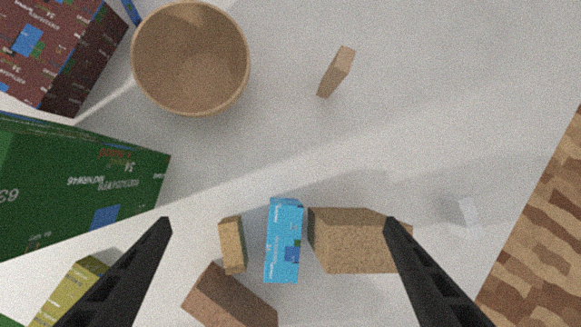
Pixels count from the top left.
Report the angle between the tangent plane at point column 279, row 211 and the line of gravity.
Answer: 90°
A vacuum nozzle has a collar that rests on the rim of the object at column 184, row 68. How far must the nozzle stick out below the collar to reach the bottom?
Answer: 6.4 cm
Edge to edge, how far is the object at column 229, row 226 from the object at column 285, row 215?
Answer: 2.2 cm
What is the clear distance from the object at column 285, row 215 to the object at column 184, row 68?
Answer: 12.0 cm
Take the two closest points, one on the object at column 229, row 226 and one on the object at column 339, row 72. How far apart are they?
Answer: 19.8 cm
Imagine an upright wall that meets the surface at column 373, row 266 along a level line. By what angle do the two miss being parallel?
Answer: 90°
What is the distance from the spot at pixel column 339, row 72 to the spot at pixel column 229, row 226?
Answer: 21.7 cm
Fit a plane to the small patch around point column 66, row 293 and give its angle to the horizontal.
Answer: 0°
